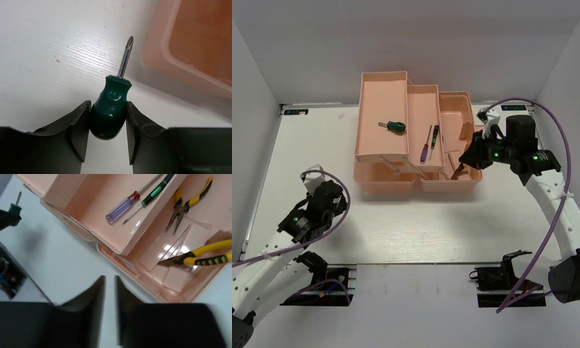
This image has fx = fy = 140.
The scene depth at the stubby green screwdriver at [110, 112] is 12.5 centimeters.
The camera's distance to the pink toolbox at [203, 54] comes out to 30.1 centimeters.
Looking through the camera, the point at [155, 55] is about 27.6 centimeters away.
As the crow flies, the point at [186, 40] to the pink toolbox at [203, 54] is 5.0 centimeters.
